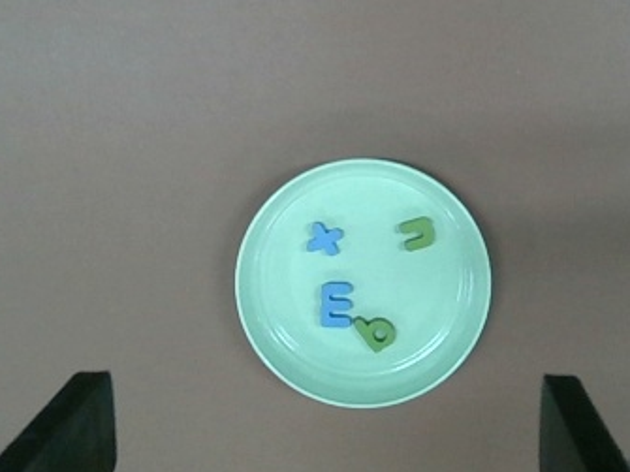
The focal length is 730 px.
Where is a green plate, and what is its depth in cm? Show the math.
Pixel: (363, 275)
Opposite edges: (236, 283), (489, 283)
Span in pixels = 489 - 236 = 253 px
Actual span: about 20.0 cm
Distance = focal length * actual span / span in pixels = 730 * 20.0 / 253 = 57.7 cm
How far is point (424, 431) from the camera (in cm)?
61.0
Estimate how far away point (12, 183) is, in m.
0.588
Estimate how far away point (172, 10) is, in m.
0.578
